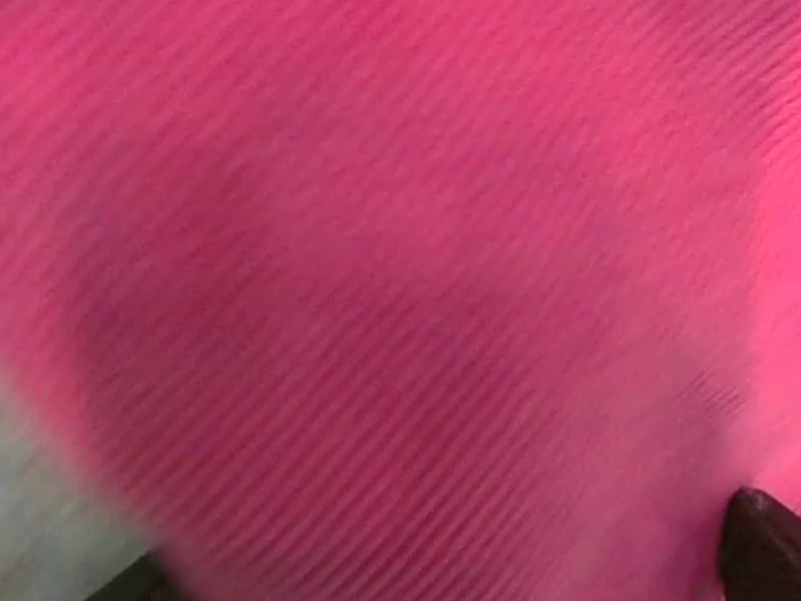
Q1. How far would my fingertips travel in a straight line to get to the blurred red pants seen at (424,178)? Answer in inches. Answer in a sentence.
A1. Right now, the blurred red pants seen at (424,178) is 1.9 in from the gripper tips.

